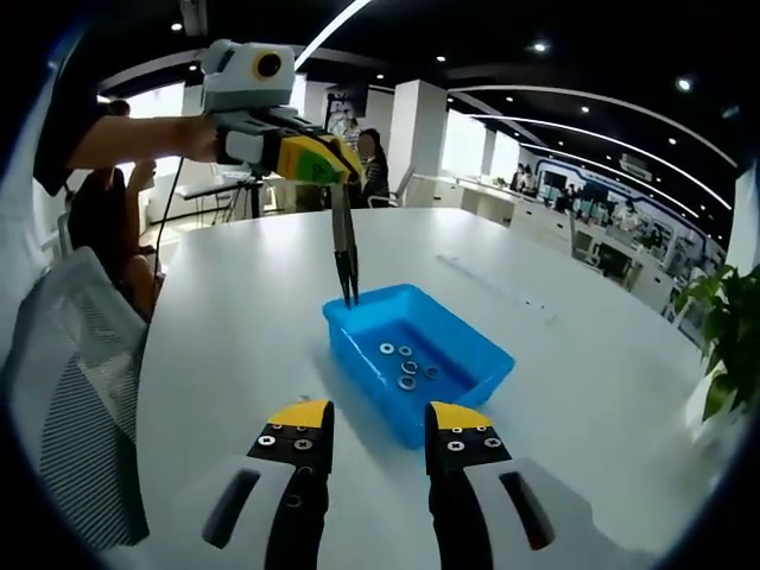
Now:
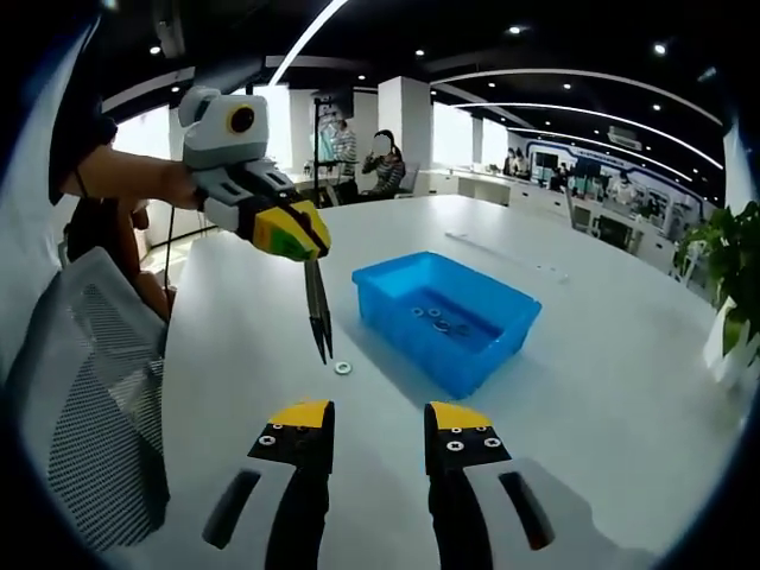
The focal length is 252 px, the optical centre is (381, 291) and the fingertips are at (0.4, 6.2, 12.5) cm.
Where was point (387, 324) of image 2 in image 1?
[352, 363]
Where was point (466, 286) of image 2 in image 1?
[442, 328]
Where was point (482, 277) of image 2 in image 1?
[460, 322]
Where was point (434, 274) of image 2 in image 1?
[411, 309]
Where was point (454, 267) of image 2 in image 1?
[432, 306]
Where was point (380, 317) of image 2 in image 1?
[346, 354]
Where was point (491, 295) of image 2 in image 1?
[466, 341]
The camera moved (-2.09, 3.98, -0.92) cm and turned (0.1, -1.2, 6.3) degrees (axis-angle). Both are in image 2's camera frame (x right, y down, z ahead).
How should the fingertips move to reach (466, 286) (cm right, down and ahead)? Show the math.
Same point in image 1: (442, 328)
Lens distortion: small
With the camera's turn undone = (442, 328) rotated by (-0.1, 1.2, -6.3) degrees = (451, 321)
Disparity in y = 321 - 286 = 35 px
Pixels from centre = 321 - 291 = 30 px
Depth = (focal length * move down - pixels from centre * move ahead) / disparity = (252 * 3.98 - 30 * (-0.92)) / 35 = (1002.96 - (-27.6)) / 35 = 1030.56 / 35 = 29.4 cm
Right of the camera ≈ 10.4 cm
Down from the camera ≈ -0.6 cm
From the fingertips = (right, down, depth) - fingertips = (10.4, -0.6, 29.4) - (0.4, 6.2, 12.5) = (10.0, -6.8, 16.9) cm
Would closing now pinch that exact spot? no
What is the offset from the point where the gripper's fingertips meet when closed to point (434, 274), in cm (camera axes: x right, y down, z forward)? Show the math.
Same point in image 1: (411, 309)
Lens distortion: small
With the camera's turn undone = (411, 309) rotated by (-0.1, 1.2, -6.3) degrees = (418, 306)
Disparity in y = 306 - 274 = 32 px
Pixels from centre = 306 - 291 = 15 px
Depth = (focal length * move down - pixels from centre * move ahead) / disparity = (252 * 3.98 - 15 * (-0.92)) / 32 = (1002.96 - (-13.8)) / 32 = 1016.76 / 32 = 31.8 cm
Right of the camera ≈ 6.8 cm
Down from the camera ≈ -2.1 cm
From the fingertips = (right, down, depth) - fingertips = (6.8, -2.1, 31.8) - (0.4, 6.2, 12.5) = (6.4, -8.3, 19.3) cm
Would closing now pinch that exact spot? no
